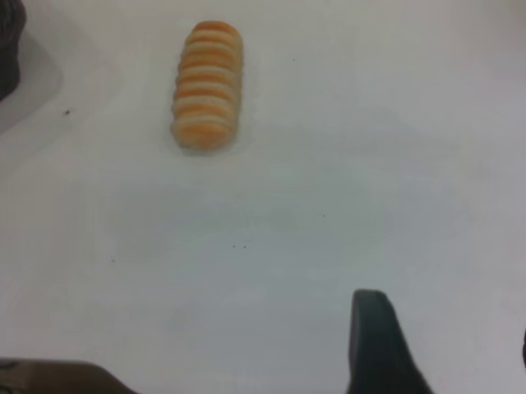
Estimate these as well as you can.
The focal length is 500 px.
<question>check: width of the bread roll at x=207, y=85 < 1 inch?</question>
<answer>no</answer>
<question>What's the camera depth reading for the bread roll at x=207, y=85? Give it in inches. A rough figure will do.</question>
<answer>approx. 19 inches</answer>
